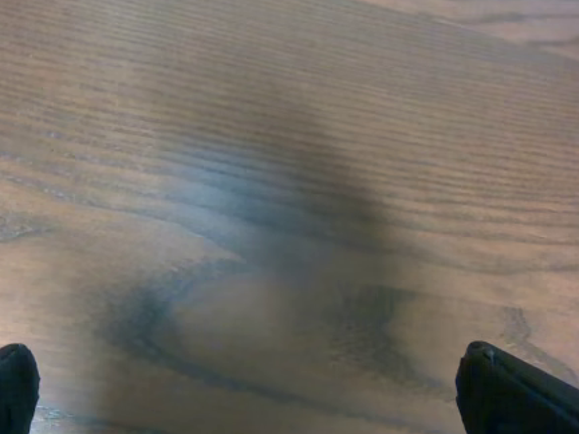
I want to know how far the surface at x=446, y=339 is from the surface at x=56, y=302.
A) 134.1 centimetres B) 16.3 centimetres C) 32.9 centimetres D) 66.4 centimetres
B
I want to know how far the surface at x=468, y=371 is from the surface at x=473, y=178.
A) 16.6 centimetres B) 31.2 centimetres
A
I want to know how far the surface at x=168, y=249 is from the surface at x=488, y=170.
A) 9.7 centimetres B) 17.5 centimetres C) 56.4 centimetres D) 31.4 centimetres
B
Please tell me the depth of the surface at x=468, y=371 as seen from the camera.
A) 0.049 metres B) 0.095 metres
B
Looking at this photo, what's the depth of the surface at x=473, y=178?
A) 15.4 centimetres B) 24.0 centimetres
B
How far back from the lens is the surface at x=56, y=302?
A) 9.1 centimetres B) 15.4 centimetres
B
